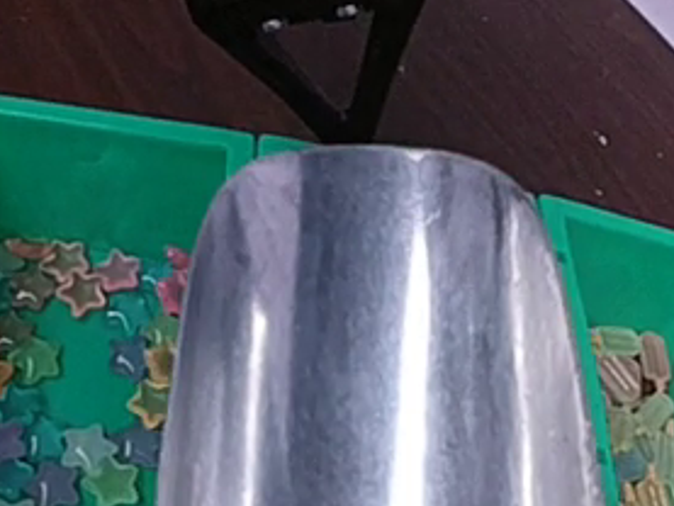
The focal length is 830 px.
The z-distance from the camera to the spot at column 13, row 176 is 32.0 centimetres.
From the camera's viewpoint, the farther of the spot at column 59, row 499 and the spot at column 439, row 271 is the spot at column 59, row 499.
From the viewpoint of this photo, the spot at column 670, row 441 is 37.4 centimetres away.
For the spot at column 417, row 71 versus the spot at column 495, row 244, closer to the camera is the spot at column 495, row 244.
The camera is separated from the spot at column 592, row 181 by 50.1 centimetres.
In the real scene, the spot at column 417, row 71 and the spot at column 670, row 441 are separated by 27.4 centimetres, point to point.
